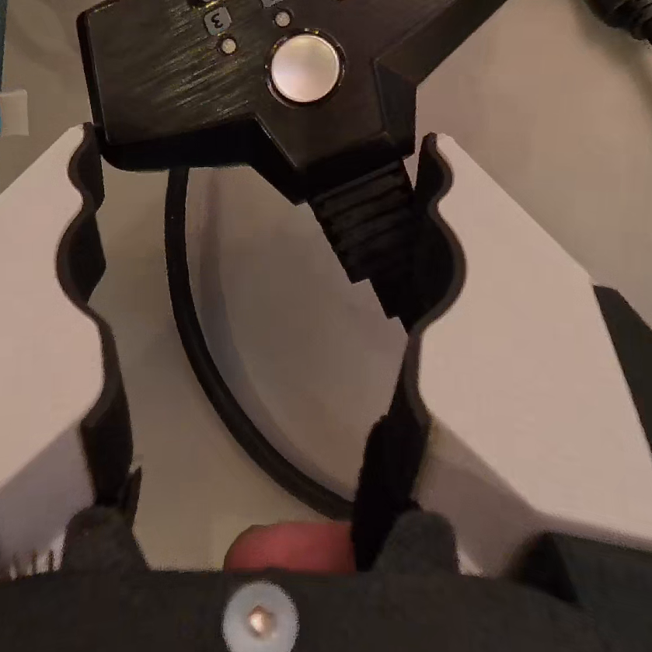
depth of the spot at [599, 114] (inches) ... 8.4
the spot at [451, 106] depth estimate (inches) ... 8.8
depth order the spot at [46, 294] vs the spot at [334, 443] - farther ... spot at [334, 443]
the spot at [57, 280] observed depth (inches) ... 3.4
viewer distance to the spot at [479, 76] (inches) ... 8.8
